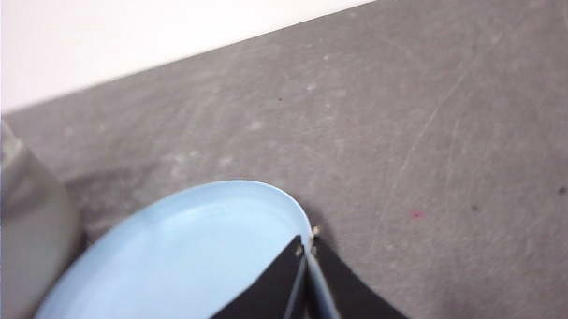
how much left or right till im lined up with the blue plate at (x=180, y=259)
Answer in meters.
Left 0.097 meters.
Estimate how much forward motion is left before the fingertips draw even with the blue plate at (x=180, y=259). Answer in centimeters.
16.1 centimeters.
